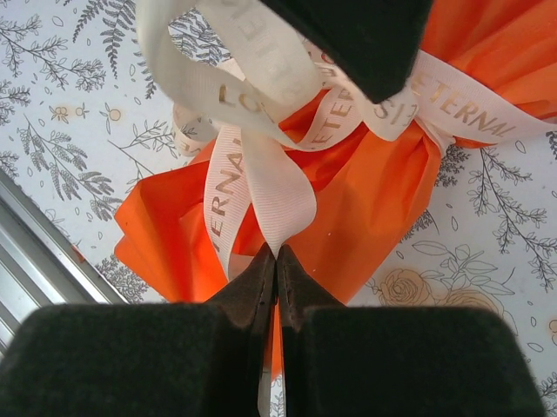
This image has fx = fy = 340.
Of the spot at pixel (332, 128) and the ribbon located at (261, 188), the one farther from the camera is the spot at pixel (332, 128).
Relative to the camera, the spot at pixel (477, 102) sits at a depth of 14.6 cm.
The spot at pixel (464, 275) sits 20.6 cm from the camera.
